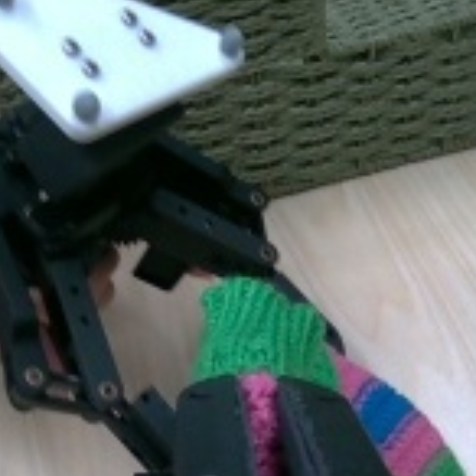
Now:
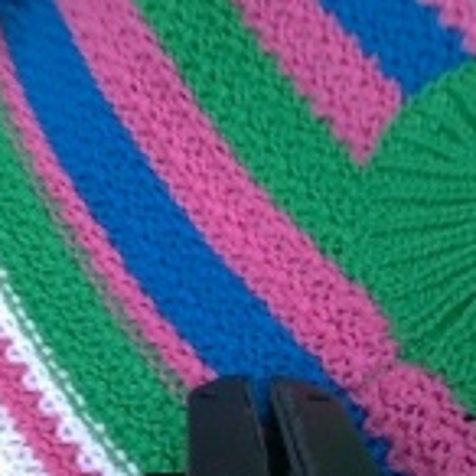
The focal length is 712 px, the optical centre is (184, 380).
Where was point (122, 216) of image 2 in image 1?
out of view
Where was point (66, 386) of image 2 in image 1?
out of view
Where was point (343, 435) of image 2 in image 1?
on the gripper
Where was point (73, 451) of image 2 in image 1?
out of view
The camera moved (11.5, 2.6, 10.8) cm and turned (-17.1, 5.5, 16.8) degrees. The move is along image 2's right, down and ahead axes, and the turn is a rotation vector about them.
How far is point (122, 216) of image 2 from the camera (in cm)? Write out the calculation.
In image 1: out of view, so can't triangulate
Estimated depth ≈ 12.8 cm
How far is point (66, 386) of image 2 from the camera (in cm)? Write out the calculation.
In image 1: out of view, so can't triangulate
Estimated depth ≈ 12.0 cm
